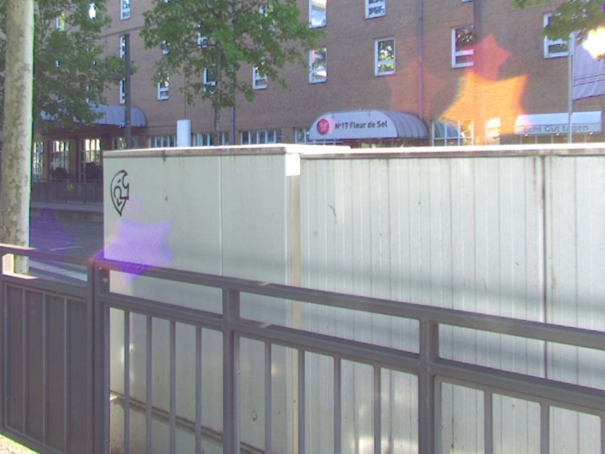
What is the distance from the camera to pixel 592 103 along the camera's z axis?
27.2m

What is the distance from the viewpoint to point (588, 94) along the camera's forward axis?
2258cm

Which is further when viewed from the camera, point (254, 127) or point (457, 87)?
point (254, 127)

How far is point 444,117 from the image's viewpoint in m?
30.7

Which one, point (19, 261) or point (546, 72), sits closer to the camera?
point (19, 261)

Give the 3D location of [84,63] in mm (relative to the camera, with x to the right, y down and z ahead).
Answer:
(-9912, -7158, 29892)

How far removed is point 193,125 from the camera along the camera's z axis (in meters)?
40.2

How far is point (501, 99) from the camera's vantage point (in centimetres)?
2910

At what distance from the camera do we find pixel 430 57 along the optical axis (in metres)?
30.9

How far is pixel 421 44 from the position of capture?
31.1 meters

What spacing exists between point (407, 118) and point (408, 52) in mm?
3262

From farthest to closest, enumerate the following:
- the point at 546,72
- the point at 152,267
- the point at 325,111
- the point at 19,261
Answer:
the point at 325,111 → the point at 546,72 → the point at 152,267 → the point at 19,261

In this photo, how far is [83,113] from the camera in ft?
90.5

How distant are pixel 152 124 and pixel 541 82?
23.7 m

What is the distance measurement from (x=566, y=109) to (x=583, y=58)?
206 inches

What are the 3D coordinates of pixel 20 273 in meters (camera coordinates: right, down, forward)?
(-3.95, 0.65, 9.38)

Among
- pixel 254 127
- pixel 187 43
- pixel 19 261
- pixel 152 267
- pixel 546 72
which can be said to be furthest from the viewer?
pixel 254 127

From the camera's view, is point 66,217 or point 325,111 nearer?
point 66,217

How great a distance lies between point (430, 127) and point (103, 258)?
2142 centimetres

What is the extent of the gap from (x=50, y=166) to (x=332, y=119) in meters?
28.0

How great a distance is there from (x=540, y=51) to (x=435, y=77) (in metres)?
4.51

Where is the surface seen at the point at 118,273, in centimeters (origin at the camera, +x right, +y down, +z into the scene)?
(-295, 72, 1086)

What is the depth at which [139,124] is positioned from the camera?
139ft
